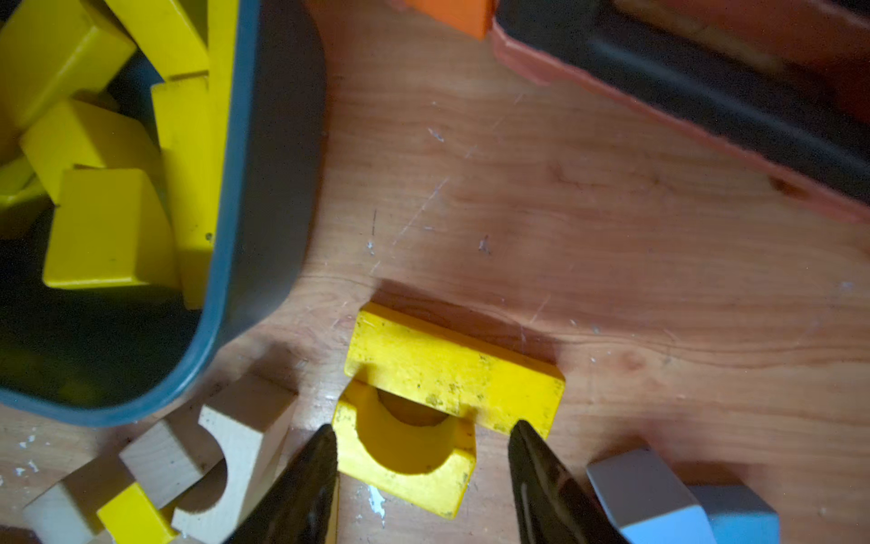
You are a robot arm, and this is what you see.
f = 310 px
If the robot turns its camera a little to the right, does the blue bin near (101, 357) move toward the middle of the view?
no
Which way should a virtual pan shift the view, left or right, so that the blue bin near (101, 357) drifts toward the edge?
right
